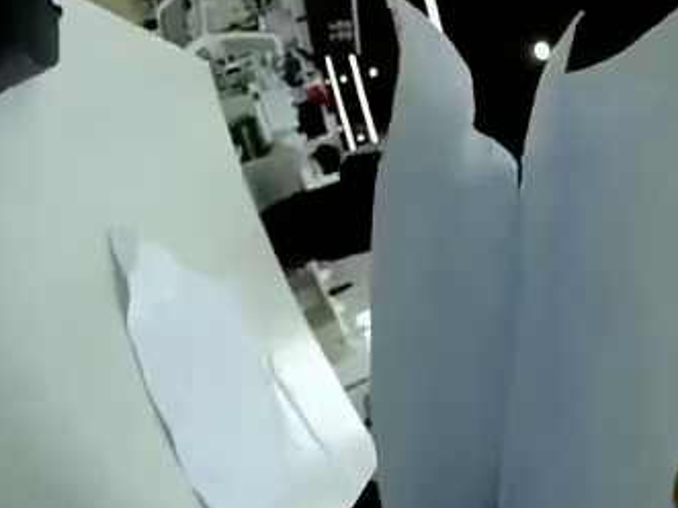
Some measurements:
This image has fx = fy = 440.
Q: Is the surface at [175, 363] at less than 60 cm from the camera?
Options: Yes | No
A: Yes
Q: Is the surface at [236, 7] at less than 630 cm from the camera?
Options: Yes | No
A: Yes
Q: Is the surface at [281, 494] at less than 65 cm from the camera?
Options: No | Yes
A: Yes
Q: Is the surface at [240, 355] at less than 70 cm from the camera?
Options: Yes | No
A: Yes
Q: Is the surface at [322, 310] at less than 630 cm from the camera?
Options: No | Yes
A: Yes
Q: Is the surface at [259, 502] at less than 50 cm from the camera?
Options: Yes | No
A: Yes
